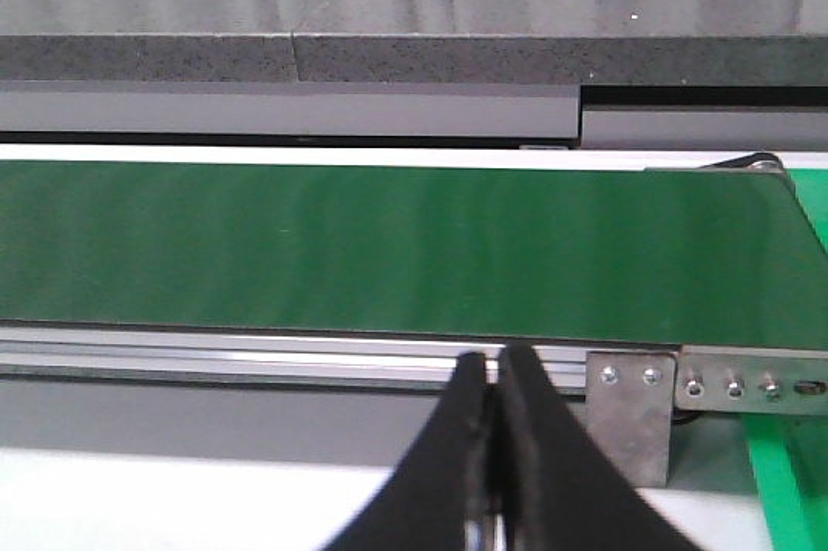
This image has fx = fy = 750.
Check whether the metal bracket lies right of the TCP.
Yes.
